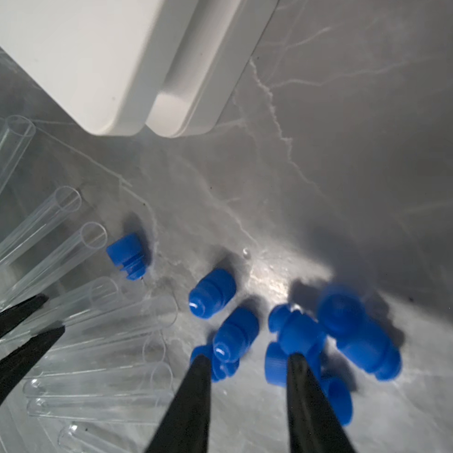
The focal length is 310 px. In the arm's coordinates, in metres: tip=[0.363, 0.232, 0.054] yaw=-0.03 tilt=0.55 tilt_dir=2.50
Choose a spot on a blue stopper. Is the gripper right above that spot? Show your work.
Blue stopper: pixel (214, 291)
Spot straight below the gripper: (280, 316)
Gap right in the image ≈ -0.027 m
Gap up in the image ≈ 0.007 m
Image right, in the arm's axes = (cos(yaw), sin(yaw)) = (cos(-0.03), sin(-0.03)) = (1.000, -0.030)
Image up, in the arm's axes = (-sin(yaw), cos(yaw)) = (0.030, 1.000)
Move = gap right · image right + gap up · image up = -0.027 · (1.000, -0.030) + 0.007 · (0.030, 1.000) = (-0.027, 0.008) m
New position = tip + move = (0.363, 0.232) + (-0.027, 0.008) = (0.336, 0.240) m
Distance to move = √((-0.027)² + 0.008²) = 0.028 m
Lined up (within 0.02 m)? 0.028 ≥ 0.02, so no
